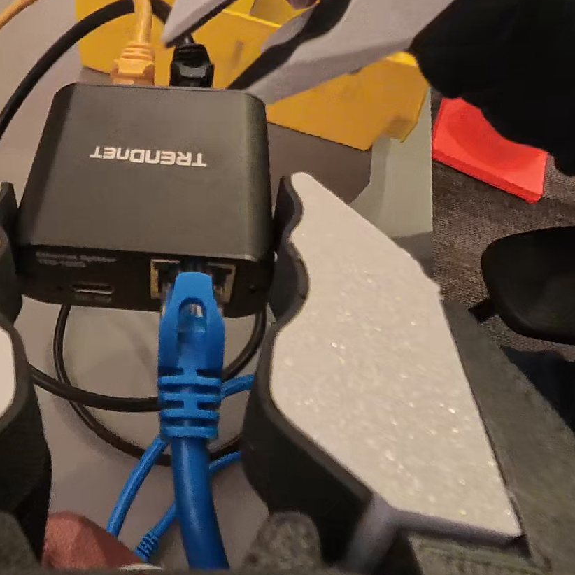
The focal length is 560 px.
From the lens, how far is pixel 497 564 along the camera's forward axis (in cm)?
6.7

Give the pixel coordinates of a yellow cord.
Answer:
(134, 59)

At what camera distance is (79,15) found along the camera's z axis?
40.7 cm

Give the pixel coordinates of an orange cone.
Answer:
[491, 150]

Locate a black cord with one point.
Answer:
[192, 63]

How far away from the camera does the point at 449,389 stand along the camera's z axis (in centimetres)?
8.4

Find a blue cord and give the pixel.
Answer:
(189,368)

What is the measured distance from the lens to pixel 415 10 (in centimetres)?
17.5

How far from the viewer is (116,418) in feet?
1.092

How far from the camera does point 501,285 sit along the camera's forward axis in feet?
1.323

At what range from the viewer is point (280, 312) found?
10.7 cm

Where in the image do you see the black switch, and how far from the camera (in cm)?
[145, 157], 11.4 cm
